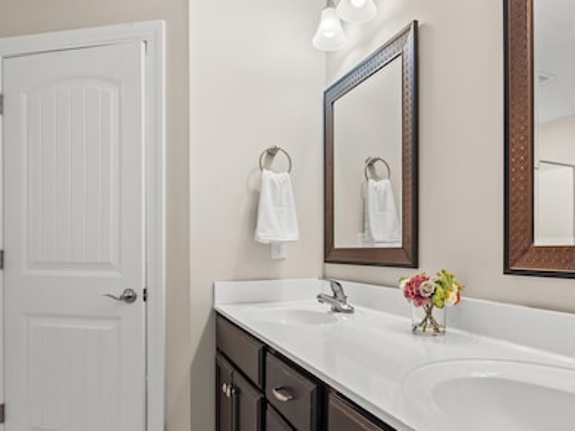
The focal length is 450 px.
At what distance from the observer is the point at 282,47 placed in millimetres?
2198

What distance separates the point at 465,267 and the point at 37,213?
72.0 inches

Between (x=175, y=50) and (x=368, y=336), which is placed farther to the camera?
(x=175, y=50)

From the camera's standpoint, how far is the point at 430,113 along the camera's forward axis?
151 cm

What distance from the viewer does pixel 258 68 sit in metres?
2.14

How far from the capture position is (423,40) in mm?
1555

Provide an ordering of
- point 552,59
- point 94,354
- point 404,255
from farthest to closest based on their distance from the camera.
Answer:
point 94,354 → point 404,255 → point 552,59

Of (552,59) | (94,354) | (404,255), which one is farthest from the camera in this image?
(94,354)

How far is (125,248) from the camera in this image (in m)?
1.97

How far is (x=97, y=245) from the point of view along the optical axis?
2.00 meters

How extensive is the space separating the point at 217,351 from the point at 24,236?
1026mm

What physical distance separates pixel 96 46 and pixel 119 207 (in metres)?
0.72

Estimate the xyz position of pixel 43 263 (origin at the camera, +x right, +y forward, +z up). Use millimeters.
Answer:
(-1089, 2052, -219)

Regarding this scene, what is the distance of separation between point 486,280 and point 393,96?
2.60 feet

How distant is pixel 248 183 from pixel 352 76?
2.15 ft

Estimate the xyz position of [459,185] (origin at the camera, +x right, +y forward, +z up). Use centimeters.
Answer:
(54, 137, 9)

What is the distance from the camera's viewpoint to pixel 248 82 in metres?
2.12

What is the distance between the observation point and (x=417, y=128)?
1565 mm

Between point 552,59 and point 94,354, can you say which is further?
point 94,354

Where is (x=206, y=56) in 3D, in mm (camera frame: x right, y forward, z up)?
(-352, 2040, 693)

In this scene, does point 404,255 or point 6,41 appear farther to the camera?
point 6,41

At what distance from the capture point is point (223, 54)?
2.08m

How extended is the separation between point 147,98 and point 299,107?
27.5 inches
